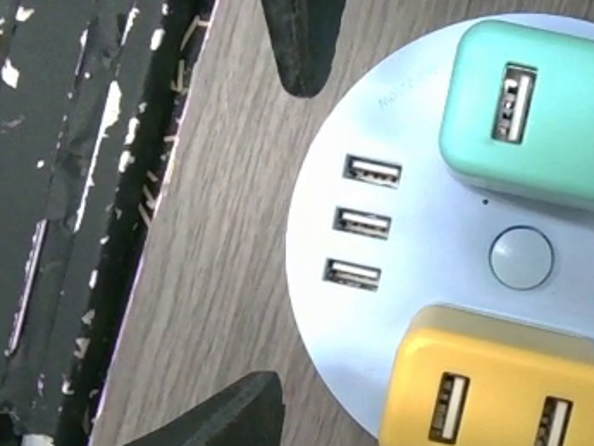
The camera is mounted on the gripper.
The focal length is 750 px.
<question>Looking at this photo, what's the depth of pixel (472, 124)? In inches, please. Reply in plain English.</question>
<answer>4.7 inches, roughly.</answer>
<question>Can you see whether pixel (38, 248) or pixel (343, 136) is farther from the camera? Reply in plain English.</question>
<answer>I think pixel (38, 248).</answer>
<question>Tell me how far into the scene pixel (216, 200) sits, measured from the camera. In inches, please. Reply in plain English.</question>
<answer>That's 8.3 inches.</answer>
